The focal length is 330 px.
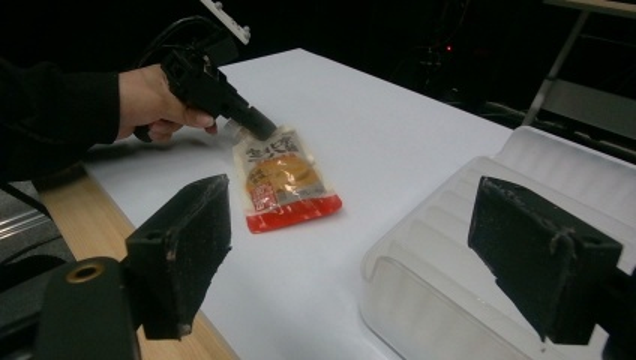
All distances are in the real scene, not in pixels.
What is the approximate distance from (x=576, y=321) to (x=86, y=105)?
36.0 cm

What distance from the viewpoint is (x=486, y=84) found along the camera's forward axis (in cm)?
190.5

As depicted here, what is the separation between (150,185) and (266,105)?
224 mm

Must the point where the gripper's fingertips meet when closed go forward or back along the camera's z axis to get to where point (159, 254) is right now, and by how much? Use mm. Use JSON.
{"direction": "back", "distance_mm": 51}

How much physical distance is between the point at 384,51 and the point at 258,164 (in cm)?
193.2

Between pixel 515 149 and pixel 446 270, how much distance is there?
6.69 inches

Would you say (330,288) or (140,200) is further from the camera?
(140,200)

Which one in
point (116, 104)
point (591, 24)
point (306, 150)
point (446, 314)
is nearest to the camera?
point (446, 314)

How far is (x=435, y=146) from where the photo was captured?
448 mm

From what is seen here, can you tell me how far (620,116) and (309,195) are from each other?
1900mm

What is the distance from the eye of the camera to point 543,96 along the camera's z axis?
161.9 centimetres

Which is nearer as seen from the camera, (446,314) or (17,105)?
(446,314)

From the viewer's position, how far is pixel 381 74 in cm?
212.2

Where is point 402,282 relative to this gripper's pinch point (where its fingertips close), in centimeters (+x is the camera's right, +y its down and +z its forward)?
(3.7, 4.9, 6.4)

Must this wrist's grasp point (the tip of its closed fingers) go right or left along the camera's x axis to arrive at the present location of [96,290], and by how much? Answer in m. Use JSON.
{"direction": "left", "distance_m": 0.046}

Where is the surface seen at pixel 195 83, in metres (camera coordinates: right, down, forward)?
(-0.117, -0.092, 0.312)

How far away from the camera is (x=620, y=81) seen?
5.420 ft

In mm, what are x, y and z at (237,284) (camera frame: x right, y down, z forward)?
(-63, 83, 258)

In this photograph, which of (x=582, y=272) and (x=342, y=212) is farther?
(x=342, y=212)

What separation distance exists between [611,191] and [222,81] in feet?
1.26

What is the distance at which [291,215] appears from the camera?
0.31 m

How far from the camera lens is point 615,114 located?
153.1 cm

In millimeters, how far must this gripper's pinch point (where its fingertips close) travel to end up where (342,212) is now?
221

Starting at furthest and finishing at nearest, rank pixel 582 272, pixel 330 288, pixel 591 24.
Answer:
pixel 591 24 > pixel 330 288 > pixel 582 272

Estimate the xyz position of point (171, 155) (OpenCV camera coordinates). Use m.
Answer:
(-0.173, -0.029, 0.386)

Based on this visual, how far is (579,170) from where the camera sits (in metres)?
0.29

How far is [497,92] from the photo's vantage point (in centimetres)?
199.0
